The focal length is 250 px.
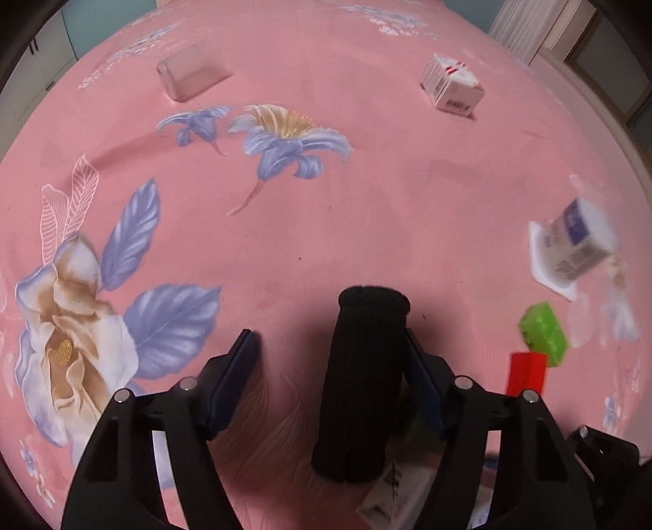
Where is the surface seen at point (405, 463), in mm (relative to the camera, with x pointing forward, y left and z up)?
(97, -40, -100)

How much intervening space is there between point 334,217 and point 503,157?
0.631ft

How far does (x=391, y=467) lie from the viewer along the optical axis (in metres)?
0.10

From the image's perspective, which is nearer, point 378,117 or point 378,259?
point 378,259

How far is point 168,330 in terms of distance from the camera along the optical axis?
0.10 m

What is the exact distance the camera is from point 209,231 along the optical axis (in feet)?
0.40

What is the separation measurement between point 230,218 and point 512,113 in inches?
14.58

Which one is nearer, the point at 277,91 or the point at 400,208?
the point at 400,208

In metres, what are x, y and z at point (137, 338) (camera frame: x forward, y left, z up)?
(0.100, 0.101, -0.036)

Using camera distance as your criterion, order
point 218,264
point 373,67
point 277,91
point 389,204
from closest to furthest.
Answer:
point 218,264
point 389,204
point 277,91
point 373,67

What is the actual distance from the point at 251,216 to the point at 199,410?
0.10 m

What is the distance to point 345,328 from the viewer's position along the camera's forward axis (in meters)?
0.10

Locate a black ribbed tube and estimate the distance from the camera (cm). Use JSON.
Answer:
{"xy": [363, 383], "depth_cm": 8.9}

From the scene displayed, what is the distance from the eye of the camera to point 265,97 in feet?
0.53

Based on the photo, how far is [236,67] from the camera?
180 millimetres

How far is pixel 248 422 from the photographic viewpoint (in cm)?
9.5

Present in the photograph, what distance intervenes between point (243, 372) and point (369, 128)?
6.85 inches

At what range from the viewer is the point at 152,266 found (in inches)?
4.42
